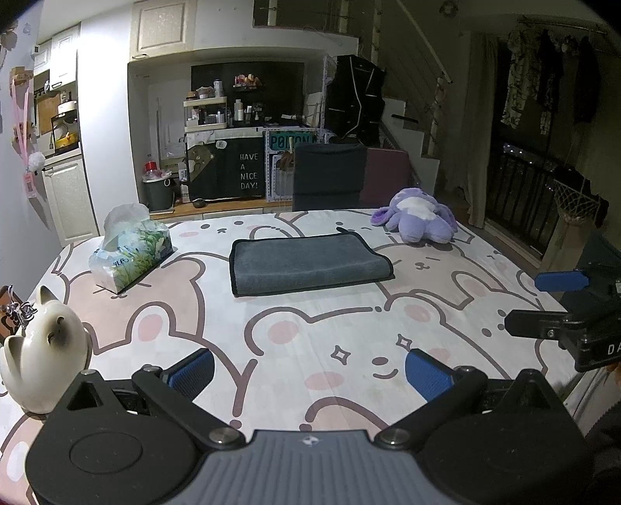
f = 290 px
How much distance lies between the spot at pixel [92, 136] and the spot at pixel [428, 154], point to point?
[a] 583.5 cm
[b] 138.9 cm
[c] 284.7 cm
c
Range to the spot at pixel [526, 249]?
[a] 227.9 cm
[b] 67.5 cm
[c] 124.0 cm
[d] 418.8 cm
a
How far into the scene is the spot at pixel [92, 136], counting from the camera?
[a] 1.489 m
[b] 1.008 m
a
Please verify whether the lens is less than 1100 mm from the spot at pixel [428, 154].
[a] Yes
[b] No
b
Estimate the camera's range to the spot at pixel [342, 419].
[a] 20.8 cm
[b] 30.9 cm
b
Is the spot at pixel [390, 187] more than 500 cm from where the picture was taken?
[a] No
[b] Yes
a
